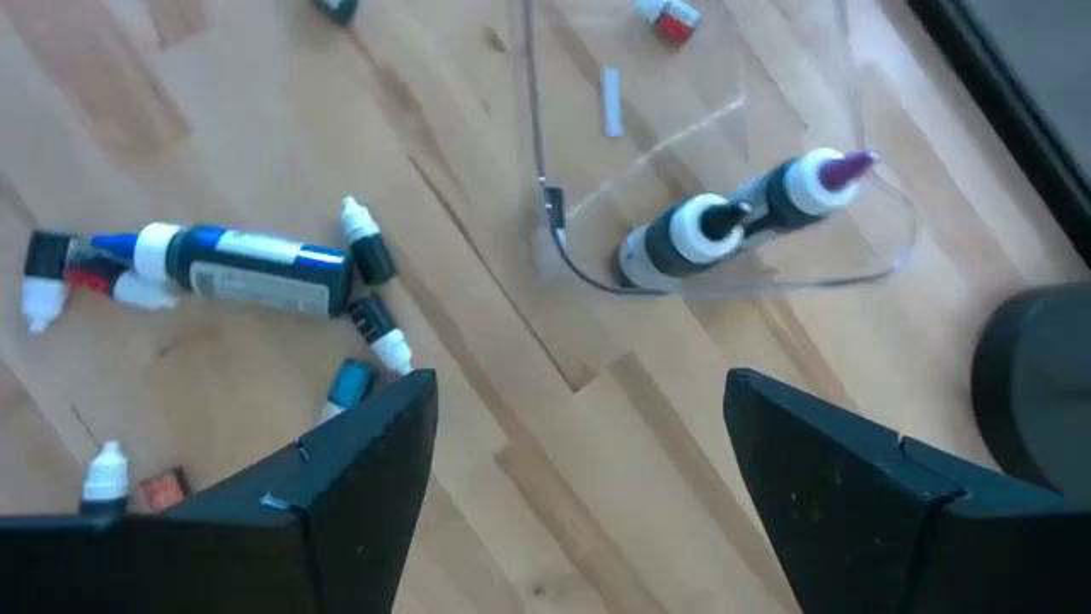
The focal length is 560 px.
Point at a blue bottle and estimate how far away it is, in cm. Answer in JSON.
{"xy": [232, 265], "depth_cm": 26.1}
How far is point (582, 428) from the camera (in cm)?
31.6
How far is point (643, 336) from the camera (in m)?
0.330
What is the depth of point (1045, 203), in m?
0.395
